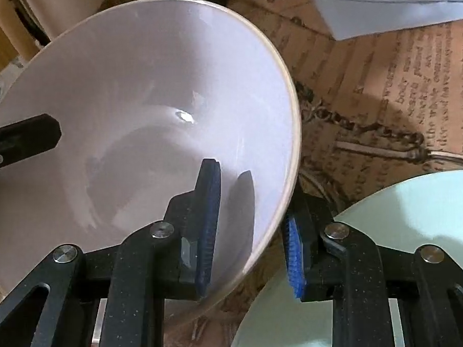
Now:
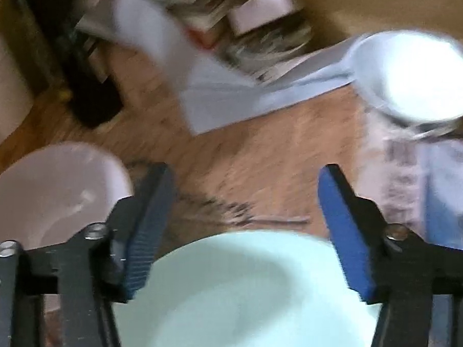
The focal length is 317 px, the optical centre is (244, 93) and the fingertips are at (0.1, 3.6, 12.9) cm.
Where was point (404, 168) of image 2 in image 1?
out of view
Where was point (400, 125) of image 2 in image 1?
out of view
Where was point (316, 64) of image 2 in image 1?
out of view
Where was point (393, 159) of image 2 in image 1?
out of view
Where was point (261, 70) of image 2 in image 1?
out of view
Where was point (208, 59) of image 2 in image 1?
out of view
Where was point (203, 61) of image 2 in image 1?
out of view
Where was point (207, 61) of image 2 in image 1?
out of view
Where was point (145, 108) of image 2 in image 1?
[268, 1]
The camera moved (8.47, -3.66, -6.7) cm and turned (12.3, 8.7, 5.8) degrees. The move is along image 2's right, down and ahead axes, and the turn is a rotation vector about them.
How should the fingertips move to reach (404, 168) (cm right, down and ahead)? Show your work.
Same point in image 1: out of view, so can't triangulate
Depth ≈ 25.5 cm
Right of the camera ≈ 14.5 cm
Down from the camera ≈ 6.8 cm
Offset = (right, down, depth) − fingertips = (14.5, 6.8, 25.5) − (0.1, 3.6, 12.9) = (14.4, 3.2, 12.6) cm
Between the fingers? no
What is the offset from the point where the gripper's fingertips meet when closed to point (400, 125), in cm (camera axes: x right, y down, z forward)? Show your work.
Same point in image 1: out of view, so can't triangulate
Depth ≈ 27.2 cm
Right of the camera ≈ 14.7 cm
Down from the camera ≈ 3.0 cm
Offset = (right, down, depth) − fingertips = (14.7, 3.0, 27.2) − (0.1, 3.6, 12.9) = (14.6, -0.6, 14.3) cm
Between the fingers? no
